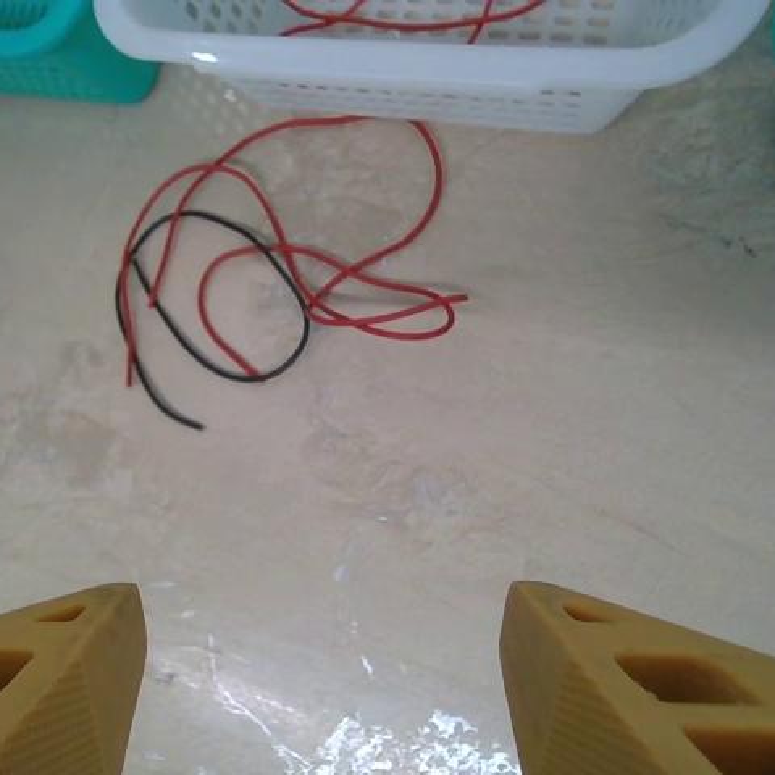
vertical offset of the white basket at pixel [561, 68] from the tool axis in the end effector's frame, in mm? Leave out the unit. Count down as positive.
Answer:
-72
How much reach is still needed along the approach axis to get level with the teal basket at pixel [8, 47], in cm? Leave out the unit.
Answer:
26.1
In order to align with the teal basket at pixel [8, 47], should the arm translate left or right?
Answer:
left
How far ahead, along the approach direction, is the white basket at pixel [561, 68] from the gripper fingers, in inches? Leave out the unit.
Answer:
6.7
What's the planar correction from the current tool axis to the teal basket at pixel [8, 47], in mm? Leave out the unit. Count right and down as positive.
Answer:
[-148, -80]
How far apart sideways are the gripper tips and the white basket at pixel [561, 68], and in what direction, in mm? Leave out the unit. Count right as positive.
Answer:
79
